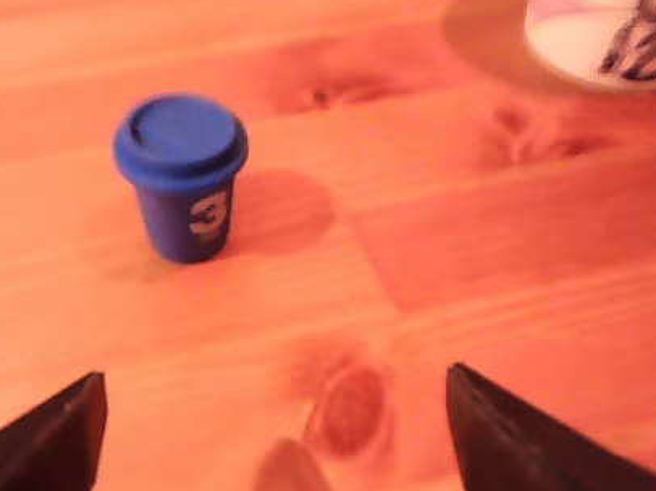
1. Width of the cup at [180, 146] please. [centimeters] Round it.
3 centimeters
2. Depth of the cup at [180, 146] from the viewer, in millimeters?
177 millimeters
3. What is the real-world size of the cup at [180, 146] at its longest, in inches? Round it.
2 inches
